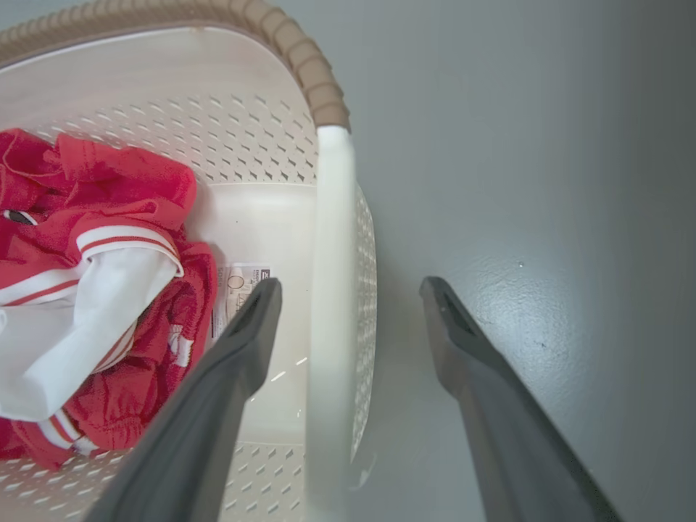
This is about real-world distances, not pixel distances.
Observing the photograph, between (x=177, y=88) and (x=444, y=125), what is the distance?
0.531ft

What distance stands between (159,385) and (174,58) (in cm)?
19.3

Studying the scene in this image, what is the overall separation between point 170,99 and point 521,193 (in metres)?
0.206

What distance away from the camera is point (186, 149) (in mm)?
202

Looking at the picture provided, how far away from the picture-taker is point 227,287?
0.803 feet

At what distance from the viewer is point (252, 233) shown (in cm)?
24.2

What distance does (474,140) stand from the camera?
0.762 ft

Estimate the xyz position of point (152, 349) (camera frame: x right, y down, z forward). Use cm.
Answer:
(-12.1, 5.5, 21.5)

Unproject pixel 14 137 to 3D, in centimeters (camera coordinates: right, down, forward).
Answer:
(-17.7, -6.6, 17.7)

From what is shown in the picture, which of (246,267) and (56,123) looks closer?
(56,123)

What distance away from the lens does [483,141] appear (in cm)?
23.2

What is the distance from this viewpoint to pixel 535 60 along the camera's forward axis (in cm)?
22.7

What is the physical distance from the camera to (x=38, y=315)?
0.176m

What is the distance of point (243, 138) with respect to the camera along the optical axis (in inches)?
7.29

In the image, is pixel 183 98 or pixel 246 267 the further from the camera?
pixel 246 267

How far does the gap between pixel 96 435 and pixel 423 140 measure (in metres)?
0.262

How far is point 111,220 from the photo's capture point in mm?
193

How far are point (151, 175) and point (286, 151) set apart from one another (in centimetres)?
8.7

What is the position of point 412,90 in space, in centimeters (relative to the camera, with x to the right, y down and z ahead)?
(4.3, -11.3, 23.5)

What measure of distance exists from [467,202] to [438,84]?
0.266 feet

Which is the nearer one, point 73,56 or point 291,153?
point 73,56
